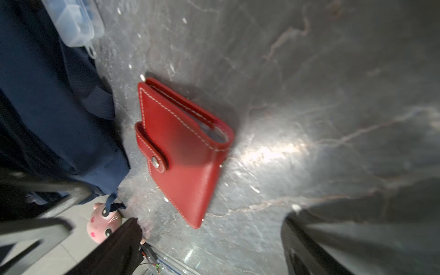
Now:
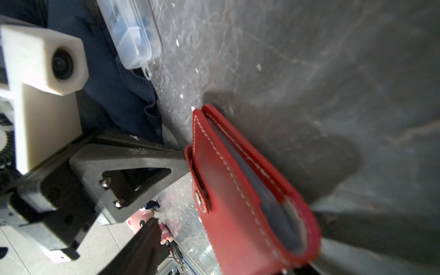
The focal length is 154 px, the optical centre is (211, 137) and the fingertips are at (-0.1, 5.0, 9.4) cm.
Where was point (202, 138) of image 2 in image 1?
[150, 105]
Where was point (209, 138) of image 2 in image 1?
[157, 100]
